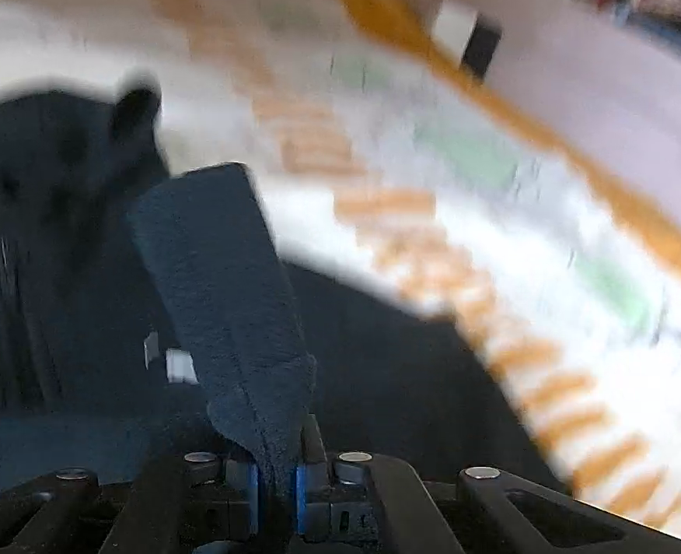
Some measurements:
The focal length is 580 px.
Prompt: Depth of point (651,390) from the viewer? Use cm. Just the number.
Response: 37.8

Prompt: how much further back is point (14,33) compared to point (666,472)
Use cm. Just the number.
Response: 21.5

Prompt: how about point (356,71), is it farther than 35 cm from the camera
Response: yes

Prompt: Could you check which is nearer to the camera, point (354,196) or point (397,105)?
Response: point (354,196)

